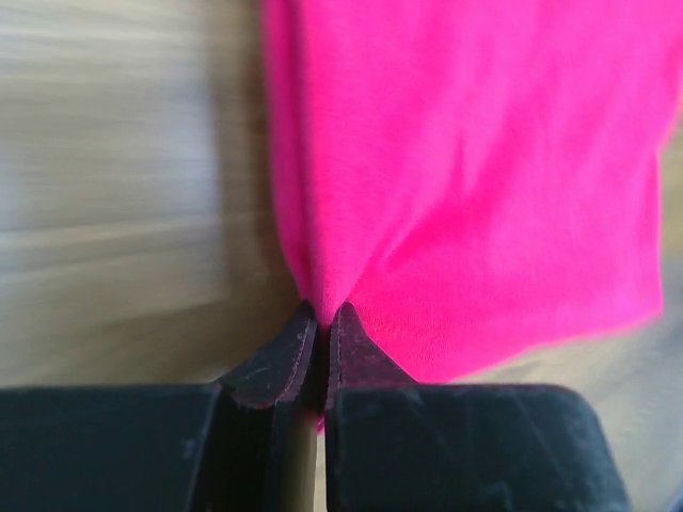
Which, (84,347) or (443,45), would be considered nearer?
(84,347)

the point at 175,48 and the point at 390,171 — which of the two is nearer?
the point at 175,48

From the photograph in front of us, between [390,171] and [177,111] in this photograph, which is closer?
[177,111]

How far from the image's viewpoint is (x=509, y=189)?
192 millimetres

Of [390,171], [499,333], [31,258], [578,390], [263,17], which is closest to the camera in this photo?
[31,258]

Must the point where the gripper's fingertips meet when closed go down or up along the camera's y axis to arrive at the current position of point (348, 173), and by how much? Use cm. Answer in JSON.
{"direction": "up", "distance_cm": 4.6}

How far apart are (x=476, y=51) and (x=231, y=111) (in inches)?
4.03

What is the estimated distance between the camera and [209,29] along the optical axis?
123 mm

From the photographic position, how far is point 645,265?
288 millimetres

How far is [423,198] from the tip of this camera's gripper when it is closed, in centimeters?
5.6

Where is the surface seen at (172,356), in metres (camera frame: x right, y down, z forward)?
(-0.056, 0.031, 0.135)

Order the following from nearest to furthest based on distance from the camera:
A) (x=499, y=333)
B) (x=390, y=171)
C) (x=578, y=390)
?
(x=390, y=171), (x=499, y=333), (x=578, y=390)

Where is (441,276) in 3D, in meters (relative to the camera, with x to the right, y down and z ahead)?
(0.040, 0.006, 0.175)

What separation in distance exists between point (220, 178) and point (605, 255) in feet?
0.770

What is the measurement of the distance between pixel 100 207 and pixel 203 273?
35 millimetres

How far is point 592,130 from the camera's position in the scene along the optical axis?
223 mm

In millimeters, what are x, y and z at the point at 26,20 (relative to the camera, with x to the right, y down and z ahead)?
(-77, -58, 100)

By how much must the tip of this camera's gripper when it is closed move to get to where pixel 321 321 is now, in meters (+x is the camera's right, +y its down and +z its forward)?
(-0.001, 0.002, -0.023)

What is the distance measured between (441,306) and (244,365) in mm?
109

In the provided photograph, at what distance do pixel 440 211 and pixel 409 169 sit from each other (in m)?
0.025

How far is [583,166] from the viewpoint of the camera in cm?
22.3

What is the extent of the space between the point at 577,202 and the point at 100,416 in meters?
0.247

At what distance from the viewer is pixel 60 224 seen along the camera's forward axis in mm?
112

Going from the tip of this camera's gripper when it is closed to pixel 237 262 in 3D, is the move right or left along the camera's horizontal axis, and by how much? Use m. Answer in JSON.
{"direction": "left", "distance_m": 0.030}

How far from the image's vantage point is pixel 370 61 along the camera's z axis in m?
0.139

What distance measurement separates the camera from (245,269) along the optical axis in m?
0.143

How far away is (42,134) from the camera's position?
0.106 metres
